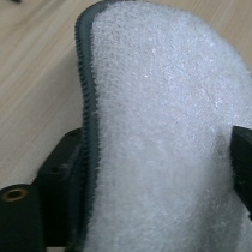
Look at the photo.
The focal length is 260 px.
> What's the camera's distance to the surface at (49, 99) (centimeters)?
13.3 cm
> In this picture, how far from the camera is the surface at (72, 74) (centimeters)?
14.1 cm
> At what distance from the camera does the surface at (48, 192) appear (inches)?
2.7 in
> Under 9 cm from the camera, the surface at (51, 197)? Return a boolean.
true
